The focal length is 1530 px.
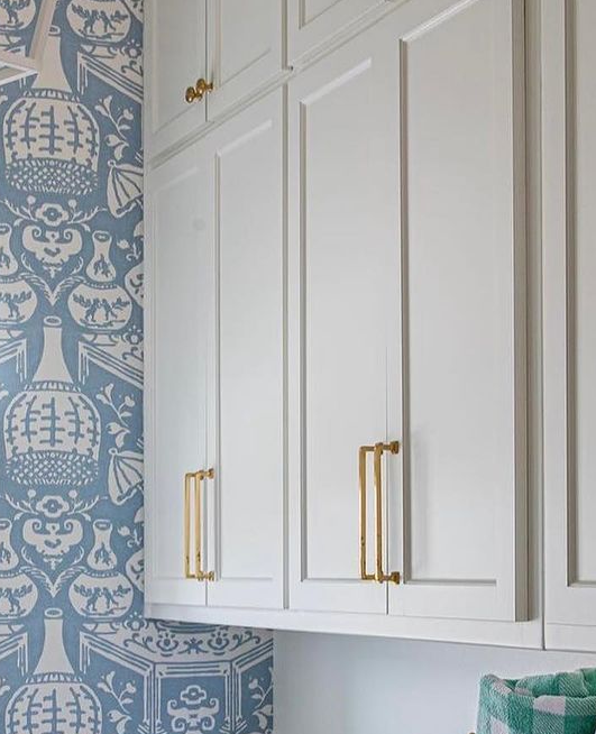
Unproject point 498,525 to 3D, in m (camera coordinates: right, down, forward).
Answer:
(0.24, 0.19, 1.85)

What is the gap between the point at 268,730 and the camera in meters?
3.16

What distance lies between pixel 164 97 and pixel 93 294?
1.37 ft

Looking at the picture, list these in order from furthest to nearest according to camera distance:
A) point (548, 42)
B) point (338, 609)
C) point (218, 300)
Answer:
point (218, 300) > point (338, 609) > point (548, 42)

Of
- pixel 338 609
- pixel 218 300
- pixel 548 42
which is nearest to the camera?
pixel 548 42

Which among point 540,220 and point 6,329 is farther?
point 6,329

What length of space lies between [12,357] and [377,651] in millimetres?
913

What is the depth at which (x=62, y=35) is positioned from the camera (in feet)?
10.2

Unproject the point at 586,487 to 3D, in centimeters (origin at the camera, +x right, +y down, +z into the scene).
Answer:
(32, 13, 170)

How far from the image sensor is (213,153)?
2765 millimetres

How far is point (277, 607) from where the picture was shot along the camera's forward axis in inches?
96.3

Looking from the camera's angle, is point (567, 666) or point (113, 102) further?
point (113, 102)

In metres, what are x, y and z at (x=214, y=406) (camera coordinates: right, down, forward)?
(-0.15, 0.07, 2.74)

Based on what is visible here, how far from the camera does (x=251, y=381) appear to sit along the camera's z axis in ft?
8.47

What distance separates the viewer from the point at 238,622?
2613mm

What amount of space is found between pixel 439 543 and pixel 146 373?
47.9 inches

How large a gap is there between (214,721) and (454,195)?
4.94 ft

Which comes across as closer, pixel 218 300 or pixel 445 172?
pixel 445 172

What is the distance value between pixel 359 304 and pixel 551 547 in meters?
0.58

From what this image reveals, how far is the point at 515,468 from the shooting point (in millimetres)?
1814

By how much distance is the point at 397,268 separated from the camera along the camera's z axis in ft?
6.90

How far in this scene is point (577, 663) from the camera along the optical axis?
2.22 meters

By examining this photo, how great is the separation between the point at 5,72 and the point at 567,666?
47.7 inches
